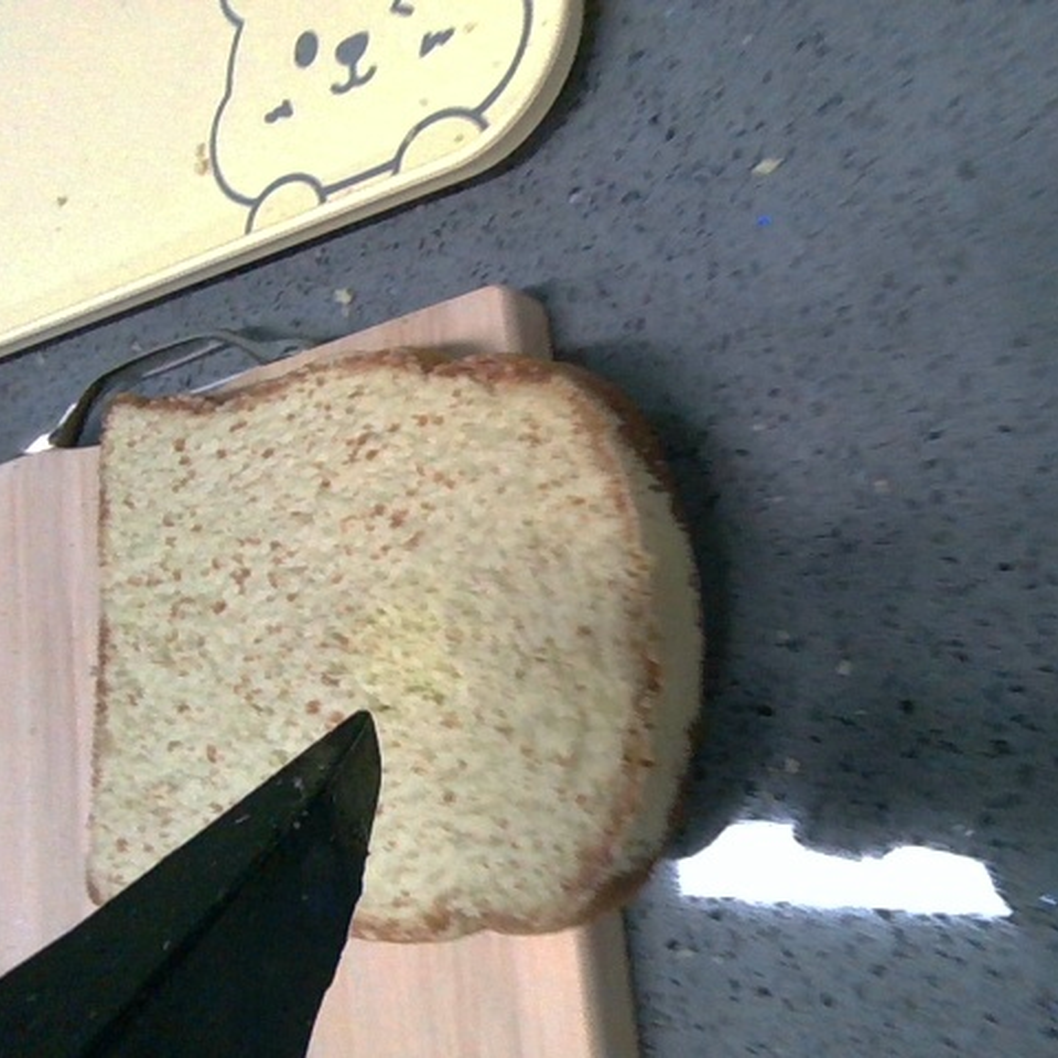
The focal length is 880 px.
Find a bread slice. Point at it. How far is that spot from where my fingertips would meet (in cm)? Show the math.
Where the fingertips would meet: at (718, 737), depth ≈ 10.0 cm
Bread slice: at (424, 541), depth ≈ 15.4 cm
Forward = object depth - fingertip depth = 15.4 - 10.0 = 5.4 cm
Right of the fingertips ≈ -4.7 cm
Down from the fingertips ≈ -2.2 cm
Straight-line distance = sqrt(forward^2 + right^2 + down^2) = sqrt(5.4^2 + (-4.7)^2 + (-2.2)^2) = 7.5 cm
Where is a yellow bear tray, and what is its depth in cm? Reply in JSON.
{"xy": [146, 144], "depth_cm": 25.1}
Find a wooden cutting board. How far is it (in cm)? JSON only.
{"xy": [474, 997], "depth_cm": 16.3}
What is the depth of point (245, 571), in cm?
17.4
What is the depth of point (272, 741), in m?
0.167
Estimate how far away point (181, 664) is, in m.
0.181
